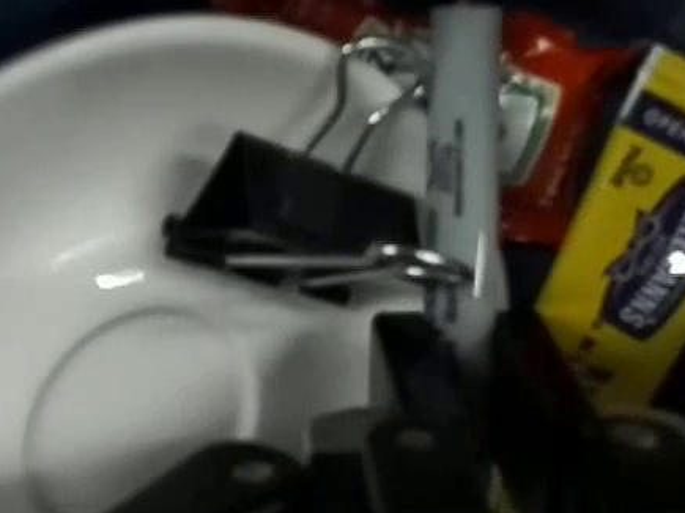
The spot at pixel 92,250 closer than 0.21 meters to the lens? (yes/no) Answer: yes
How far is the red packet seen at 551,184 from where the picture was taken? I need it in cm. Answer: 17.8 centimeters
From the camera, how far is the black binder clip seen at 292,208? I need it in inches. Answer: 6.3 inches
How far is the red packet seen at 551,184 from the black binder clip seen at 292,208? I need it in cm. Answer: 4.3 centimeters
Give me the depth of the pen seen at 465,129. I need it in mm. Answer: 163 millimeters
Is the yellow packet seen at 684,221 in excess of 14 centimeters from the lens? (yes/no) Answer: yes
